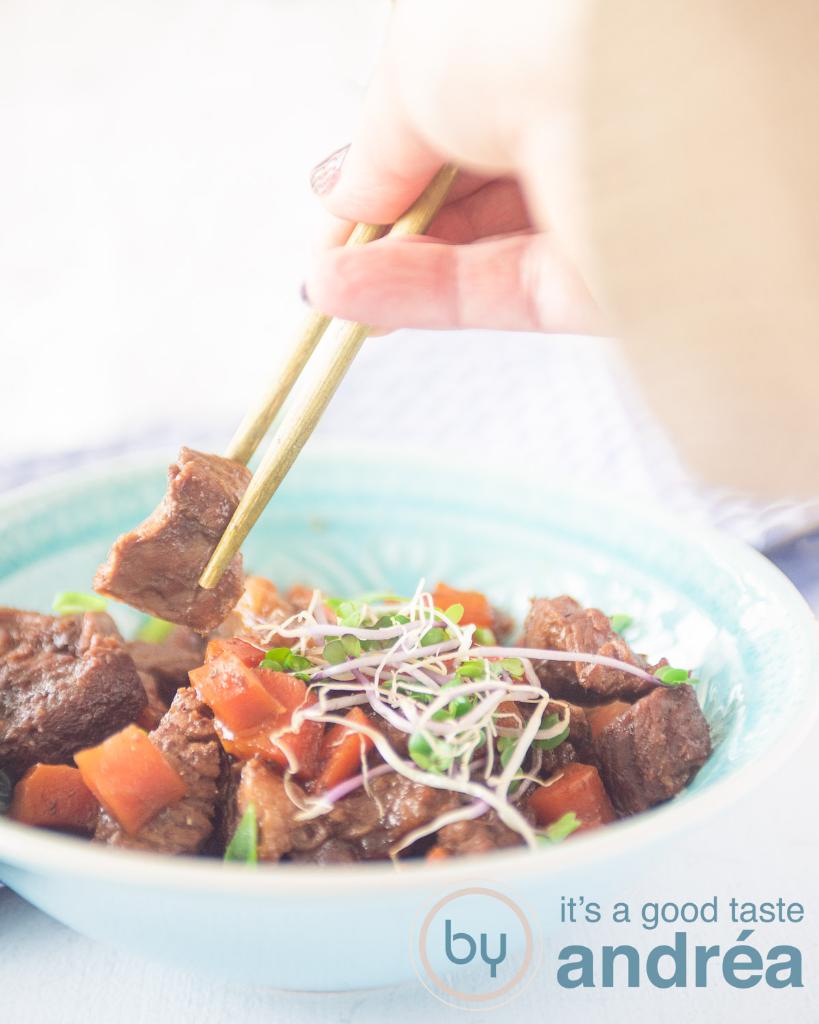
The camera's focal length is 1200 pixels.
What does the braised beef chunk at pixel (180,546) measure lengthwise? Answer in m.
close to 0.045 m

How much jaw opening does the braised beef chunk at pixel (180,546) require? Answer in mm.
I'd say 30 mm.

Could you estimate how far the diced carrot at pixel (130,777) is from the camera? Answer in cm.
Depth: 28.3 cm.

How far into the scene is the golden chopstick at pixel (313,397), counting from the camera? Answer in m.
About 0.310 m.

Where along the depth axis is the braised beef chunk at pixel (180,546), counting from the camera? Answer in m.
The braised beef chunk at pixel (180,546) sits about 0.318 m away.

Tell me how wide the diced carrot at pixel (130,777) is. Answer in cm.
roughly 1.8 cm

